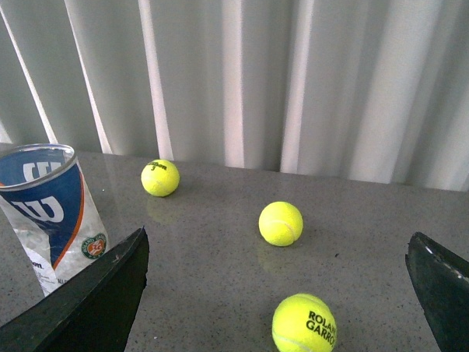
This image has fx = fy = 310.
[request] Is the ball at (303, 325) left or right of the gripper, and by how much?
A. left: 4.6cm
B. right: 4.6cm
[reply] B
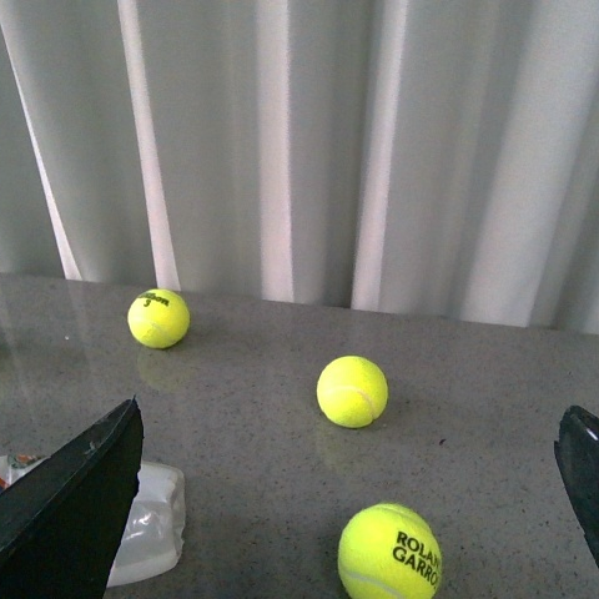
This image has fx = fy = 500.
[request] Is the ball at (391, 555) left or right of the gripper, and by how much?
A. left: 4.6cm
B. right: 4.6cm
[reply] B
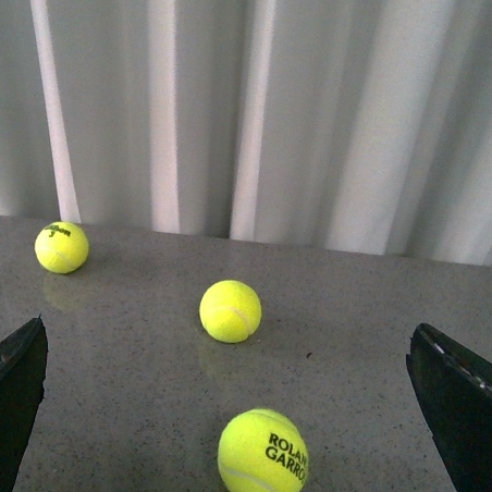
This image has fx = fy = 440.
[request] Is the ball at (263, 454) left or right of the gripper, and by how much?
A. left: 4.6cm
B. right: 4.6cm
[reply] B
